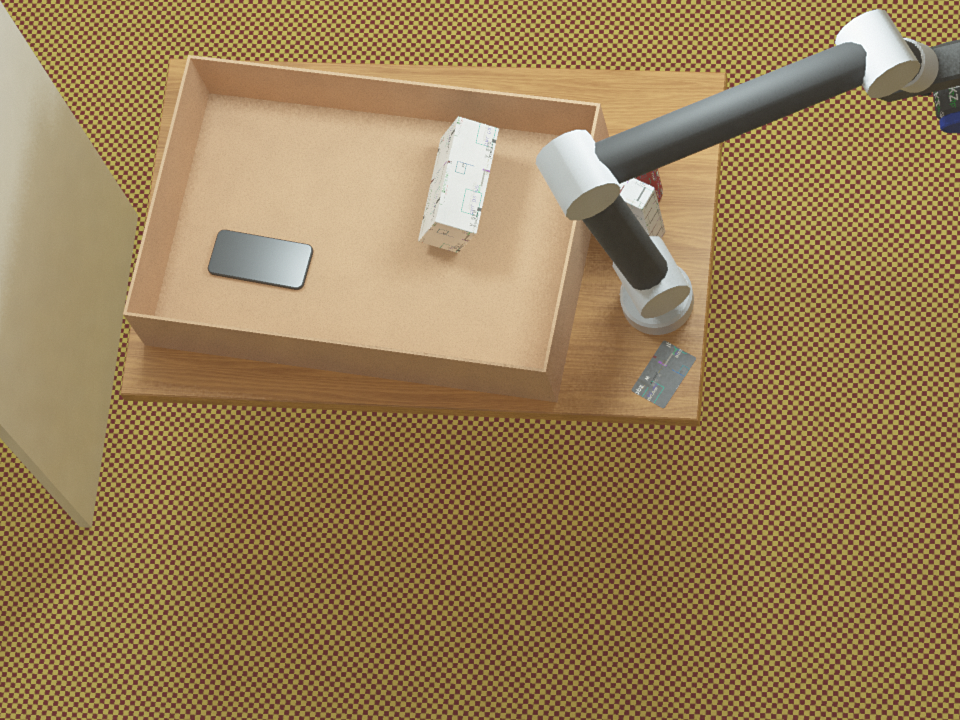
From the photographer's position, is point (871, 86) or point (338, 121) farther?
point (338, 121)

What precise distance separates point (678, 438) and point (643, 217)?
756 millimetres

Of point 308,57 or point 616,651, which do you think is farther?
point 308,57

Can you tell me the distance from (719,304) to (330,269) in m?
0.825

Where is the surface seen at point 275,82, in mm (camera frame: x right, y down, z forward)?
(-292, -396, 4509)

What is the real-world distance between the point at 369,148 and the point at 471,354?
35.7 centimetres

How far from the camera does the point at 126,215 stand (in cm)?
518.7

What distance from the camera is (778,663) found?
15.802ft

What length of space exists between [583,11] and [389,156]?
0.854m

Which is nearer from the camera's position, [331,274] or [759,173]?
[331,274]

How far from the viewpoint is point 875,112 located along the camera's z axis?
5.114 metres

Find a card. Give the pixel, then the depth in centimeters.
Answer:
(663,374), 433.6 centimeters

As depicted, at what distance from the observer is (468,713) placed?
4864 mm

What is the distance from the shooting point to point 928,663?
478.1cm

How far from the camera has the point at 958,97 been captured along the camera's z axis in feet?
13.756

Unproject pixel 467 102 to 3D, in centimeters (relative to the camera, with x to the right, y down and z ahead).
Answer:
(-1.8, -36.2, 444.1)

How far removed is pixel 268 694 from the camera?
193.85 inches

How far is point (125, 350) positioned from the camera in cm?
516.9
